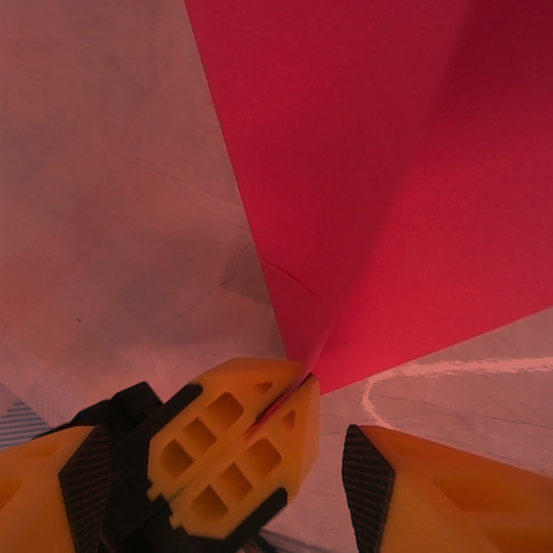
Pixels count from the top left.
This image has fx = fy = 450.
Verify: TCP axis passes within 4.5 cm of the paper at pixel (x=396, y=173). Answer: Nope.
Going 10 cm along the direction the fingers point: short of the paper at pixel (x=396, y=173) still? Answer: Nope.
